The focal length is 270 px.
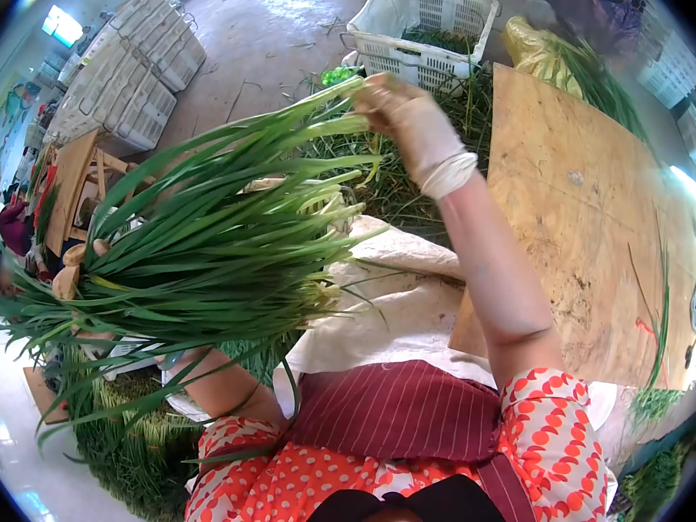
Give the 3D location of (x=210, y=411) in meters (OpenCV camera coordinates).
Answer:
(-0.172, 0.189, 0.263)

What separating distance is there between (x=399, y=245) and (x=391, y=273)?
0.049 meters

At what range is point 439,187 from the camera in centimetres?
20.8

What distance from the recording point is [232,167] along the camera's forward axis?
6.91 inches

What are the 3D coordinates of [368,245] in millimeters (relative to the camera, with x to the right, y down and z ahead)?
(35, -26, 459)

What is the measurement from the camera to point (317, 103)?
176mm

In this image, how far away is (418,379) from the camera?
247mm

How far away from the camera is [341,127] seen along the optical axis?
217 millimetres

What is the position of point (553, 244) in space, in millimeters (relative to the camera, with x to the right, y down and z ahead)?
(333, -25, 338)

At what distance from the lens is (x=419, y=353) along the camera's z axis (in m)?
0.382

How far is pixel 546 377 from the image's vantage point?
0.539 ft

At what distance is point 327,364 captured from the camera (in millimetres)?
390

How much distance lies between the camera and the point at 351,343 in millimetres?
399
